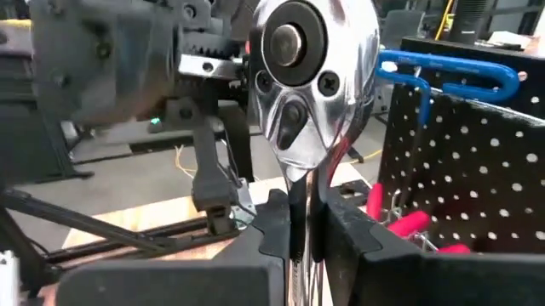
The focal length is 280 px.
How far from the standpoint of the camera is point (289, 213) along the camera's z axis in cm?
8.2

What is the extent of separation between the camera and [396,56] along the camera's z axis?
240 mm

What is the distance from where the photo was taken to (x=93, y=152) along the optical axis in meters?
2.710

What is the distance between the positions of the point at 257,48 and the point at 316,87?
0.91 inches

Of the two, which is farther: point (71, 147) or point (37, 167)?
point (71, 147)

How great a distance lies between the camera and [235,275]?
3.5cm

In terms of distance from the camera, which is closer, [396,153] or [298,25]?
[298,25]

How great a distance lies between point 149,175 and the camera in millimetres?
2298

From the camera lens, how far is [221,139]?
2.920 feet

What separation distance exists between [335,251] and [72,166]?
9.365ft

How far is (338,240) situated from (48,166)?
9.036 ft

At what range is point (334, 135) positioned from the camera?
80 mm

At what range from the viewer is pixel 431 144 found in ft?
0.861

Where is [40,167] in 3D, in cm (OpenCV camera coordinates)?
(-183.9, 10.3, 211.2)

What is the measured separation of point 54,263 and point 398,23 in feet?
11.027

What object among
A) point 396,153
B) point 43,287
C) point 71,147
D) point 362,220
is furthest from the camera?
point 71,147

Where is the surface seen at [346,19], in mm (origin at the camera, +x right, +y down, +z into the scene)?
(18, -35, 72)
